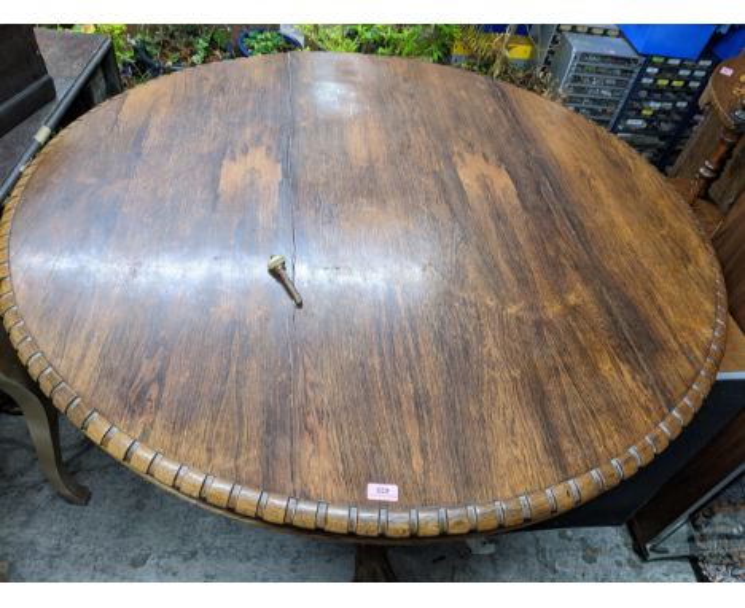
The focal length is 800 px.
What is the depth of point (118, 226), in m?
1.382
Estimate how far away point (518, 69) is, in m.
2.619
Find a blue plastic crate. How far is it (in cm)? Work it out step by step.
Position in the image: (669, 38)
Endpoints: (624, 35), (710, 38)
Size in pixels = √((710 - 624)² + (38 - 35)²) = 86 px
Actual size ≈ 25.7 cm
Distance from the camera = focal length · actual size / size in pixels = 800 · 25.7 / 86 = 239.1 cm
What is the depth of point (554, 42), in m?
2.538
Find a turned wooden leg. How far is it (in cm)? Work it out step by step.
Position in the image: (713, 164)
Endpoints: (690, 204), (734, 129)
Size in pixels = √((734 - 690)² + (204 - 129)²) = 87 px
Actual size ≈ 23.1 cm
Distance from the camera = focal length · actual size / size in pixels = 800 · 23.1 / 87 = 212.4 cm
